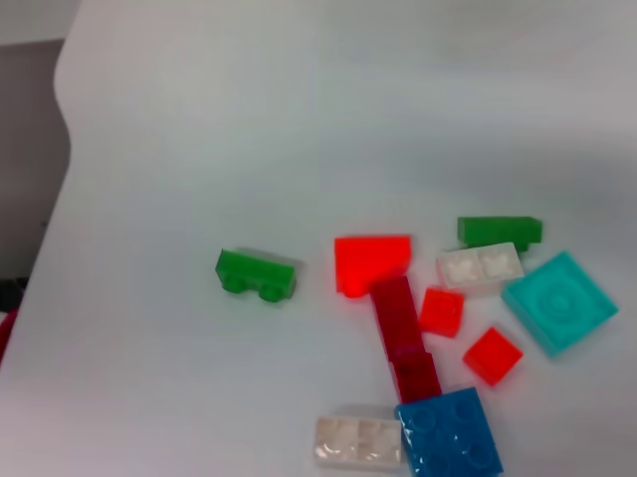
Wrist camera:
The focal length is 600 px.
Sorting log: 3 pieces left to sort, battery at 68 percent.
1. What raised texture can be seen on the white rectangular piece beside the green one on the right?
Round bumps (studs)
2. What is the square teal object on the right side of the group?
A toy building block
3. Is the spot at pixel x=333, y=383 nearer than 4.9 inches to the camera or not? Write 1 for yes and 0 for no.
0
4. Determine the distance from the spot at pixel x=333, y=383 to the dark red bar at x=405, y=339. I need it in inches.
1.3 inches.
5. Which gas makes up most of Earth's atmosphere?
Nitrogen
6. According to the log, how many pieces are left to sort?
3 pieces
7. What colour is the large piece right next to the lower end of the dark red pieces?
Blue
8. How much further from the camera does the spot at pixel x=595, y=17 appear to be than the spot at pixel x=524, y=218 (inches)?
2.2 inches.
